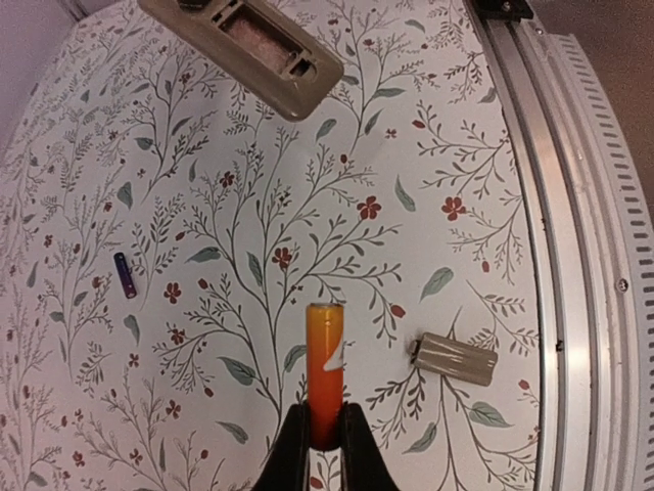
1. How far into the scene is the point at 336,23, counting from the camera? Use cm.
33.4
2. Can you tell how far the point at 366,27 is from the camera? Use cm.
32.5
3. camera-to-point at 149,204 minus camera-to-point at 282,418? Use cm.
7.7
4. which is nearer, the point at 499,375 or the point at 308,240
point at 499,375
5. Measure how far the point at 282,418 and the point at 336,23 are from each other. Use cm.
38.2
